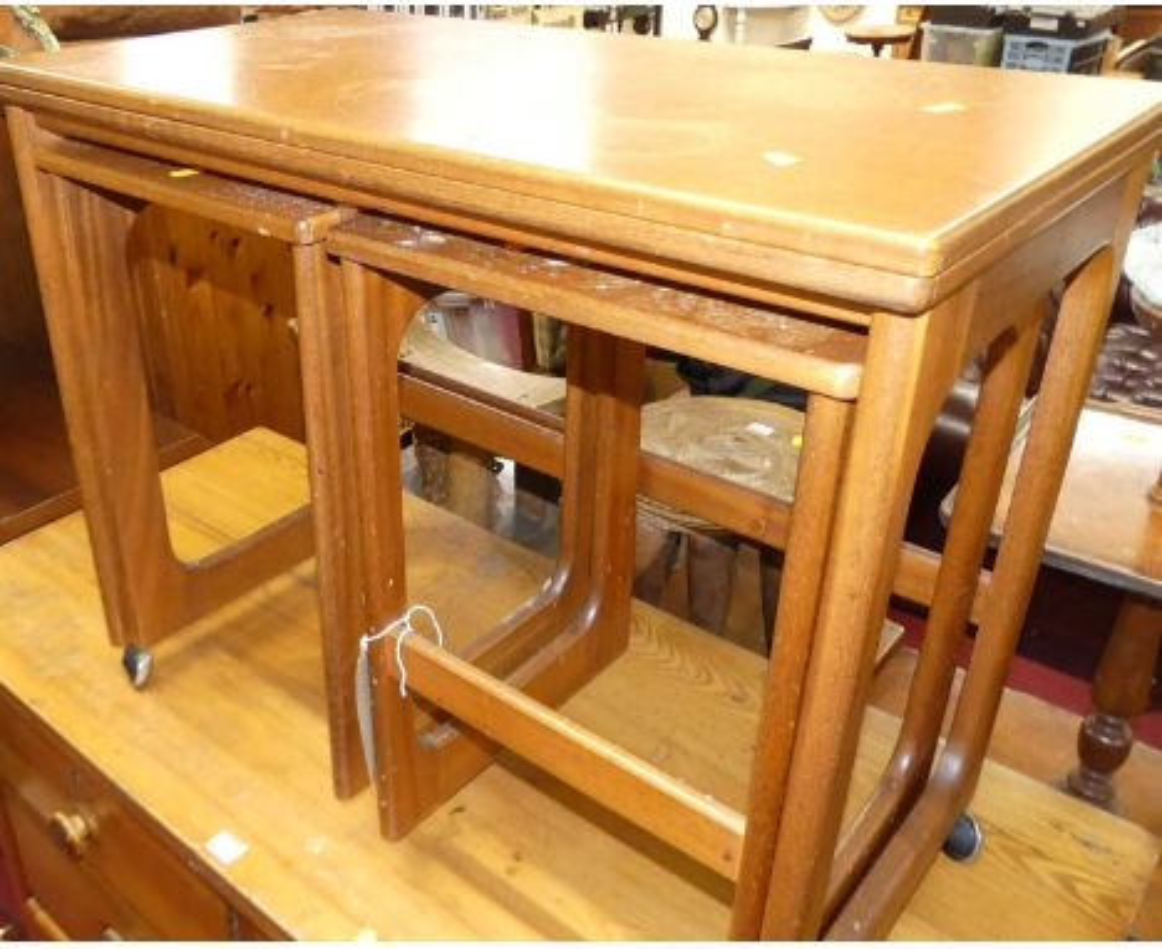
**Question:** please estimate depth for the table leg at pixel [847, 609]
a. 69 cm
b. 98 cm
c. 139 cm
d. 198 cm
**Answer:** b

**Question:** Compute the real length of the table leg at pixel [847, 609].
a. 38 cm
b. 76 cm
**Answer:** a

